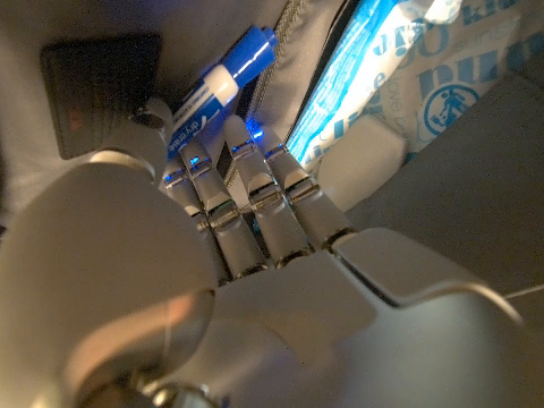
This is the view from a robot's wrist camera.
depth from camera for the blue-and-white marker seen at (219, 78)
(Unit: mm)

Looks like 120 millimeters.

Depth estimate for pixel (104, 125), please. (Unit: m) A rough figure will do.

That's 0.10 meters.

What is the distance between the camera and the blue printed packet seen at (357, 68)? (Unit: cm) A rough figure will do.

Approximately 16 centimeters.

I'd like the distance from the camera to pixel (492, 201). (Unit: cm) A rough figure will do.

Close to 12 centimeters.

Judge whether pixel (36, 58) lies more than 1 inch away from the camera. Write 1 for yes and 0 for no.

1

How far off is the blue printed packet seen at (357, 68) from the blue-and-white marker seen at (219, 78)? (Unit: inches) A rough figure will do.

Close to 3 inches.

